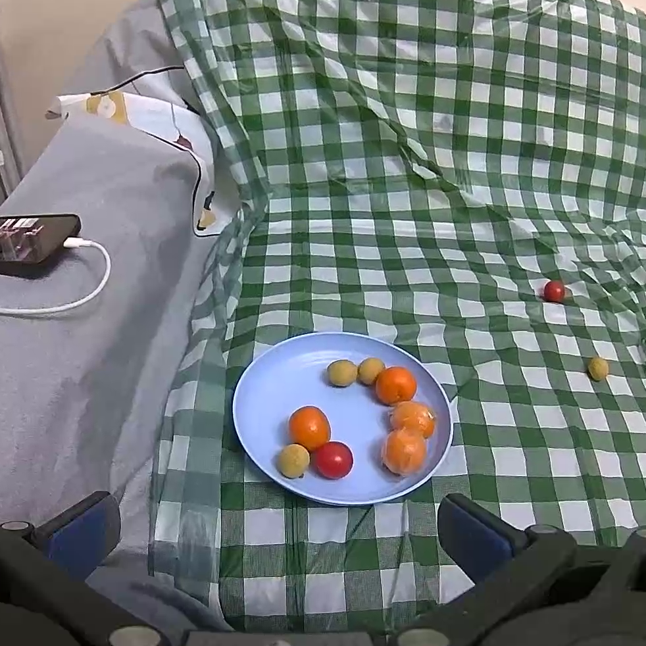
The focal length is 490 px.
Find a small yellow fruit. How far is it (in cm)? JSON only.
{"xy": [341, 371], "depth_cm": 46.7}
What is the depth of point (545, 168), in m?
0.677
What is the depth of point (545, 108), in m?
0.619
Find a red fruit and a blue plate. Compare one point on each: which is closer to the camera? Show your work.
Red fruit: pixel (333, 460), depth ≈ 39.3 cm
Blue plate: pixel (286, 380), depth ≈ 47.0 cm
Compare the depths: 39.3 < 47.0
Closer to the camera: red fruit
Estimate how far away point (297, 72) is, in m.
0.620
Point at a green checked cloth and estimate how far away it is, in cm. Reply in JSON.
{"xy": [439, 137], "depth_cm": 66.7}
